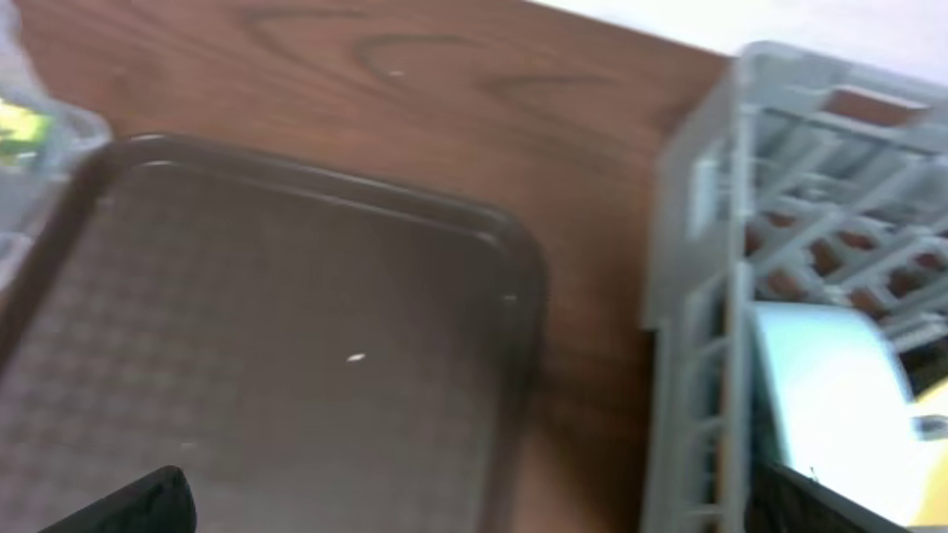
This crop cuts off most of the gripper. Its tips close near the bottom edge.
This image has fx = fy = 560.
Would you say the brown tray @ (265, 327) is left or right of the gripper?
left
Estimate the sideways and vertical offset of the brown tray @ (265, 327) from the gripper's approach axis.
left: 11.6 cm, then down: 7.7 cm
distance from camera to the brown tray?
approx. 33.2 cm
